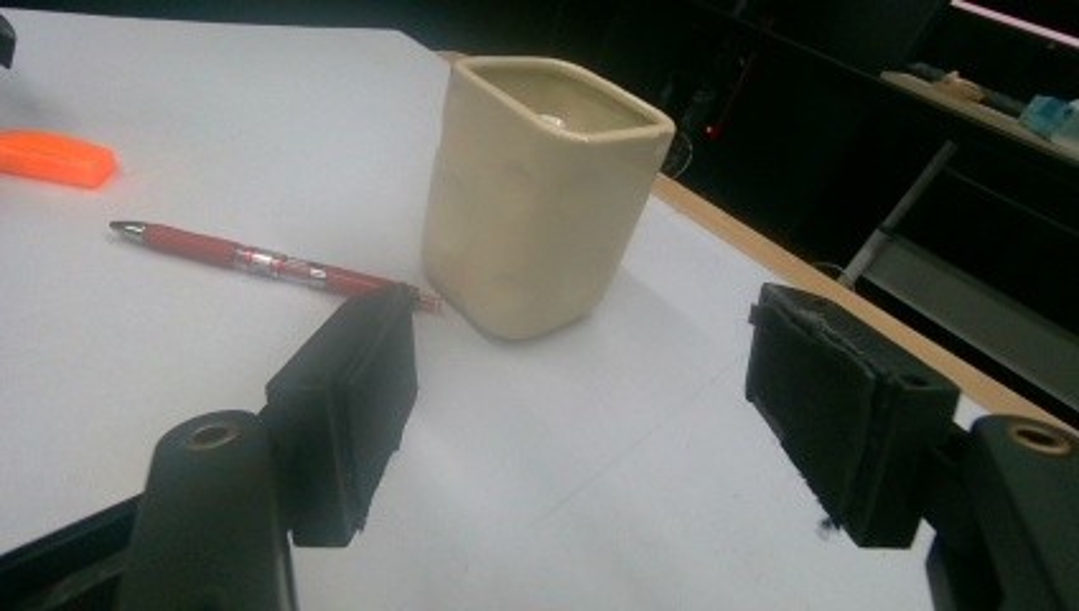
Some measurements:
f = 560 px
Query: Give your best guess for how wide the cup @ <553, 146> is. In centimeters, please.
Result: 9.3
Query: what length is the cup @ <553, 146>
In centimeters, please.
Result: 13.3
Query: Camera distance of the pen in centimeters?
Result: 24.8
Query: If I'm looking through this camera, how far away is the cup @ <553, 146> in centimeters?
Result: 19.9
